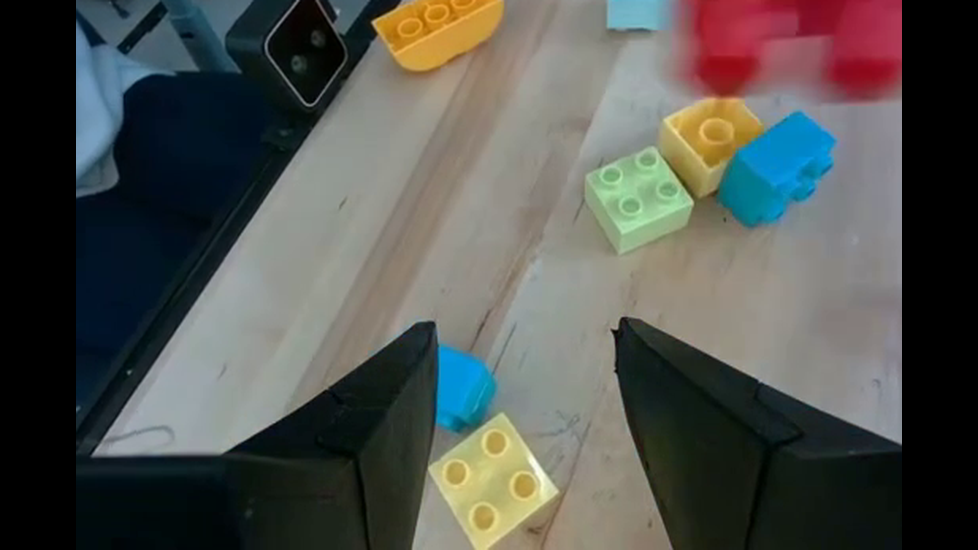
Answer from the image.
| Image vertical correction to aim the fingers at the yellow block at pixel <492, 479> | down |
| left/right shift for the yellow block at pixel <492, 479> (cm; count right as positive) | -1.0 |
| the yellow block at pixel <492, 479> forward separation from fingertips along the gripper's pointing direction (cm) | 3.6 |
